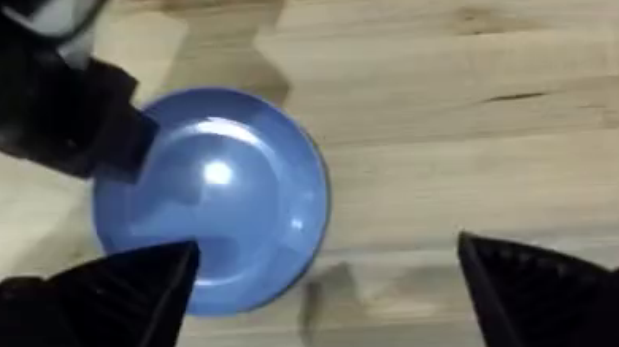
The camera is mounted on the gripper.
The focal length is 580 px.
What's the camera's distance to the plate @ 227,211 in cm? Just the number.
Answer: 46.7
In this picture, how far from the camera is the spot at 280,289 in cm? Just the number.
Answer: 45.1
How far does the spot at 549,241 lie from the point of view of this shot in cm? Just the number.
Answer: 46.6
